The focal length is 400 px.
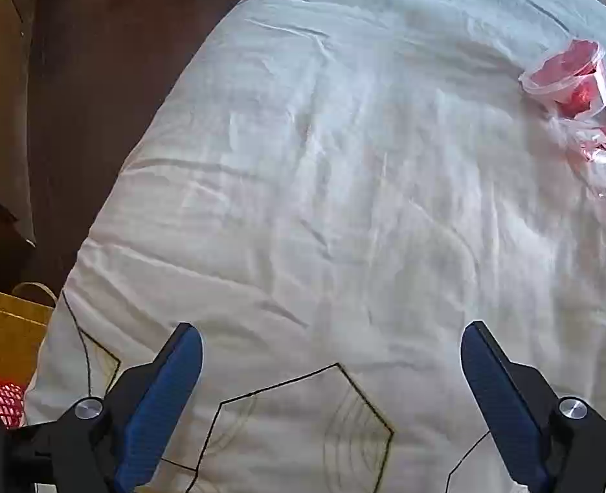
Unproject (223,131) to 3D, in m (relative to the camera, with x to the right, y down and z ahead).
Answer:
(-0.035, -0.050, 0.167)

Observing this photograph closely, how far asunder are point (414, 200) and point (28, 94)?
103.6 cm

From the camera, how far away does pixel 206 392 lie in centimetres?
12.1

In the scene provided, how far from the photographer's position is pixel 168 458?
0.11 meters

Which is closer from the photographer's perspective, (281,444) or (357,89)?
(281,444)

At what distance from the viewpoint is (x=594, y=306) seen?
15.0 cm

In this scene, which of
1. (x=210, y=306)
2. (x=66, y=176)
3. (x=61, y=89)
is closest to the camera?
(x=210, y=306)

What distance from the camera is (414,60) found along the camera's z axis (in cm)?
19.1

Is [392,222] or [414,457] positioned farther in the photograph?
[392,222]

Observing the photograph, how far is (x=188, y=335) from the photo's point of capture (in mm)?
110

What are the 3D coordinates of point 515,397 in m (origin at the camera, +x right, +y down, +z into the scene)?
(0.048, 0.036, 0.078)

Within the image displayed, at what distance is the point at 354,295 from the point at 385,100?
9.8 centimetres

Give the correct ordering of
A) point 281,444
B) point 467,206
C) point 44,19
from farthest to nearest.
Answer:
point 44,19 → point 467,206 → point 281,444

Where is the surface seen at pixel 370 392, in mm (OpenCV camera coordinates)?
(22, 49, 126)

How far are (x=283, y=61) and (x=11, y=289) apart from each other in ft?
2.43

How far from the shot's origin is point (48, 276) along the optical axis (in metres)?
0.64

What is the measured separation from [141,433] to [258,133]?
0.424 ft

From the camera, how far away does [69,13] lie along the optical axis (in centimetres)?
87.9

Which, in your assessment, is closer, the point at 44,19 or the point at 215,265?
the point at 215,265

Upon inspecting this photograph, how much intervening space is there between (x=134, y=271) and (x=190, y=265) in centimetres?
2.3

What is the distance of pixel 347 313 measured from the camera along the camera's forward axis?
0.455 feet

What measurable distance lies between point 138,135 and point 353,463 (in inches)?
31.08

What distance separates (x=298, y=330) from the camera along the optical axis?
134 mm
